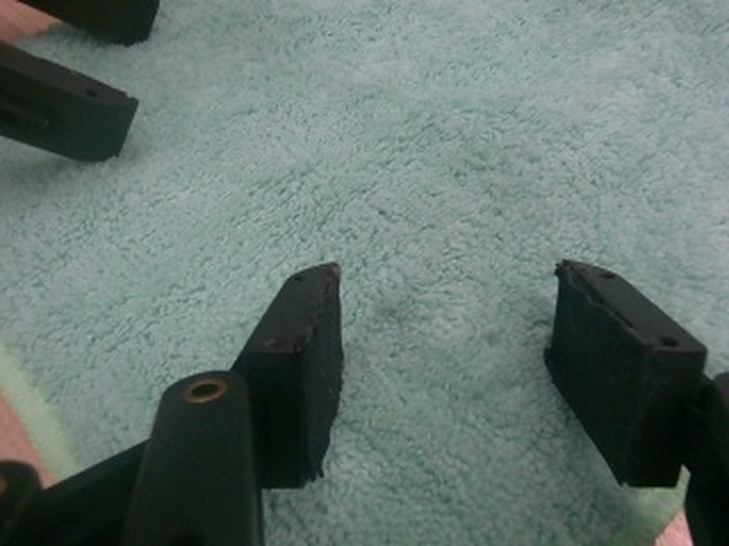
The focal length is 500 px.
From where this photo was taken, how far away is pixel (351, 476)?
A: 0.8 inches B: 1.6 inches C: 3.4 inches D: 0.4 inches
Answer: C: 3.4 inches
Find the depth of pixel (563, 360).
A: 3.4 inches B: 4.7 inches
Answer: A: 3.4 inches
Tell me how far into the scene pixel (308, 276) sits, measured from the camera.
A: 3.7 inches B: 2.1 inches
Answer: A: 3.7 inches
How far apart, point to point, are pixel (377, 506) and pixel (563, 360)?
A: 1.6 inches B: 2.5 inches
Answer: A: 1.6 inches
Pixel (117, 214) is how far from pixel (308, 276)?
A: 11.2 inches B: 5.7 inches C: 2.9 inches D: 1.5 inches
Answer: C: 2.9 inches
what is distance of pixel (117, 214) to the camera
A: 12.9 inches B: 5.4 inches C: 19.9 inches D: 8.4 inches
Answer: B: 5.4 inches
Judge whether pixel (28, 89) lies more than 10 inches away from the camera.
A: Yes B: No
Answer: B: No
